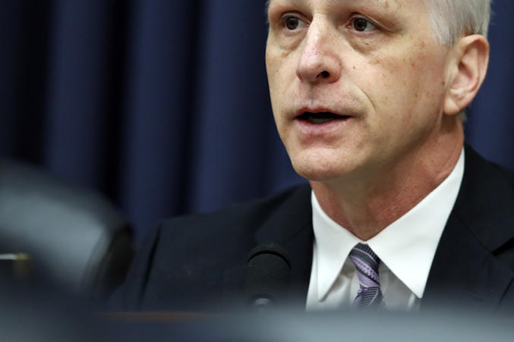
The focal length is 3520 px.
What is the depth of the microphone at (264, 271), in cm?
251.4
